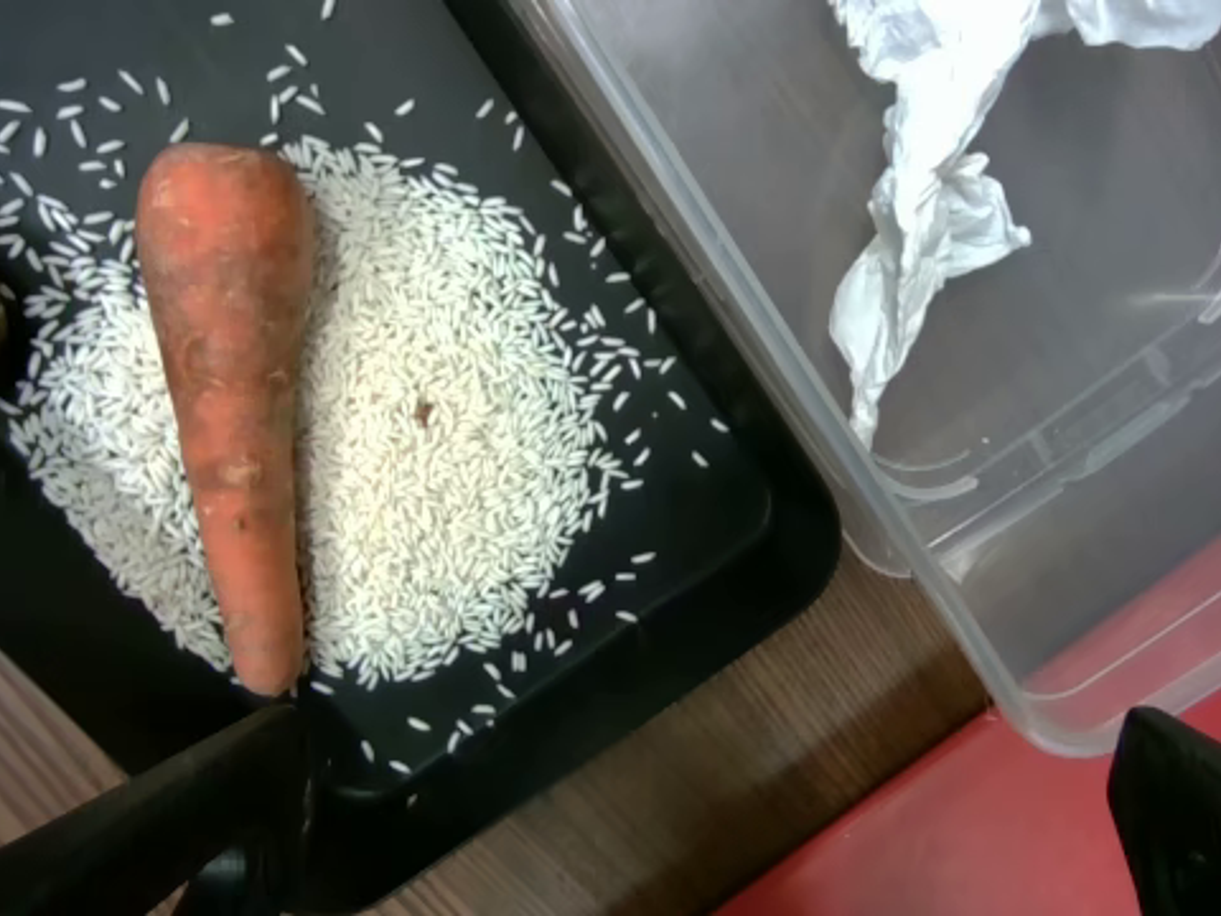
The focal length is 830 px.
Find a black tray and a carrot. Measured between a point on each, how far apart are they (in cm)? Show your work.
Black tray: at (736, 520), depth ≈ 25.6 cm
Carrot: at (222, 212), depth ≈ 18.4 cm
Difference in the image plane ≈ 13.9 cm
Depth difference = 25.6 - 18.4 = 7.2 cm
Straight-line distance = √(difference in the image plane² + depth difference²) = √(13.9² + 7.2²) = 15.7 cm
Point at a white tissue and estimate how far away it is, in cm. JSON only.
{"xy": [939, 47], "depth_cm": 20.3}
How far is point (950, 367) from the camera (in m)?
0.255
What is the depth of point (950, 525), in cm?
26.5
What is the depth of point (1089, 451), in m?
0.269
